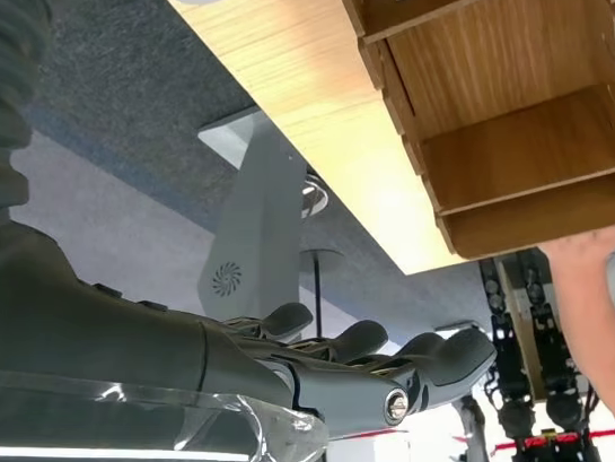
Question: The point at <446, 290>: how much farther than the point at <539, 429>?
Answer: 1.2 metres, approximately.

Question: Report the point-to-point distance between the point at <539, 429> and the point at <361, 263>.
Answer: Roughly 1.1 metres in a straight line.

Question: Next: the point at <291, 37> or the point at <544, 0>, which is closer to the camera?
Answer: the point at <544, 0>

Question: What's the depth of the point at <361, 263> in this frame?
Answer: Roughly 2.5 metres.

Question: Of the point at <438, 45> and the point at <186, 259>, which is a longer way from the camera?
Answer: The point at <186, 259>.

